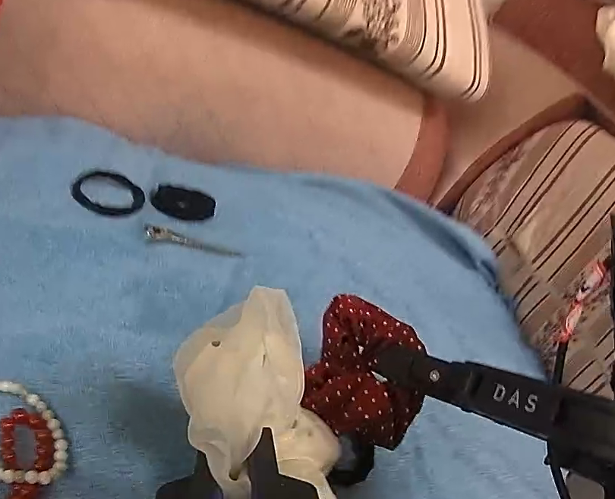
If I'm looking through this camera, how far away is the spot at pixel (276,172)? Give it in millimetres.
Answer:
559 millimetres
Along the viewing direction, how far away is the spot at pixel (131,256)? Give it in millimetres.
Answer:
300 millimetres
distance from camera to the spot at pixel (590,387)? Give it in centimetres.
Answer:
51.2 centimetres
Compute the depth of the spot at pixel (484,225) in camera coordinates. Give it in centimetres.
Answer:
67.9 centimetres
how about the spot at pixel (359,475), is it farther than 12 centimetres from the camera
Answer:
yes
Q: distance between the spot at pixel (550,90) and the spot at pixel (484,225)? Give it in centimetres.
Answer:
27.2 centimetres
